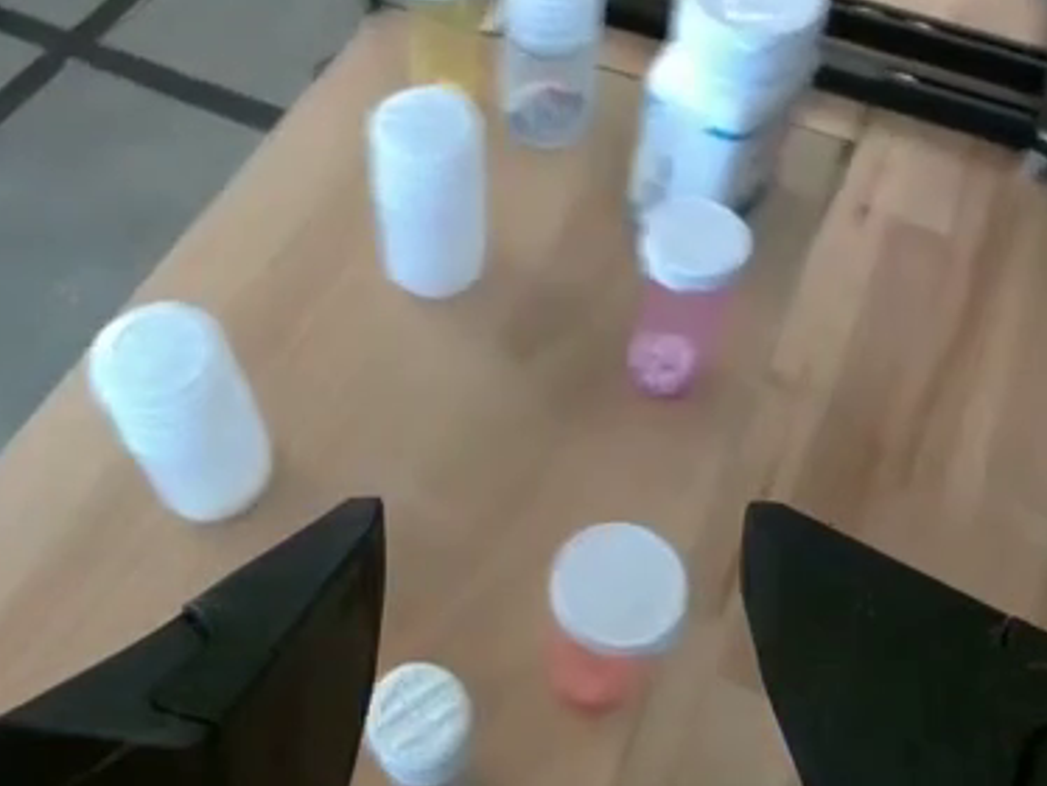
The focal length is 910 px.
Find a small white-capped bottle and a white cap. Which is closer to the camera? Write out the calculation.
Small white-capped bottle: at (426, 138), depth ≈ 25.4 cm
White cap: at (620, 591), depth ≈ 18.0 cm
Depths: 18.0 < 25.4
Answer: white cap
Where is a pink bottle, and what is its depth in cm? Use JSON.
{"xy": [695, 244], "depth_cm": 22.9}
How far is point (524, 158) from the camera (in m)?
0.328
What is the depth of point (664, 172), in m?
0.282
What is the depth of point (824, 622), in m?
0.085
